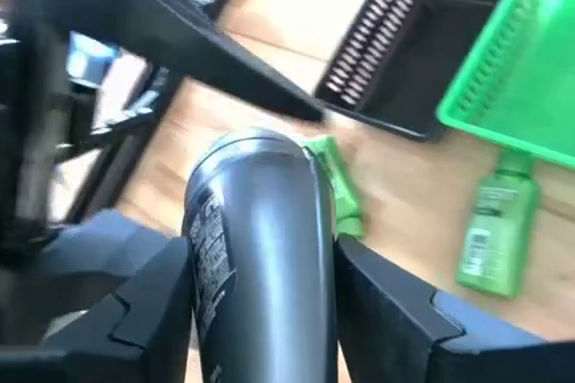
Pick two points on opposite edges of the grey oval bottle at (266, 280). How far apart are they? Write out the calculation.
Actual size: about 2.8 cm
Endpoints: (195, 283), (333, 279)
Size in pixels = sqrt((333 - 195)^2 + (283 - 279)^2) = 138 px
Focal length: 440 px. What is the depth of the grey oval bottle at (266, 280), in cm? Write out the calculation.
Depth = focal length * actual size / size in pixels = 440 * 2.8 / 138 = 8.9 cm
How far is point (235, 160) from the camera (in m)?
0.098
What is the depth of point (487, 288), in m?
0.281
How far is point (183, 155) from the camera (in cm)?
54.2
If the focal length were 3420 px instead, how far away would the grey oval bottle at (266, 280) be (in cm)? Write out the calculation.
Depth = focal length * actual size / size in pixels = 3420 * 2.8 / 138 = 69.4 cm
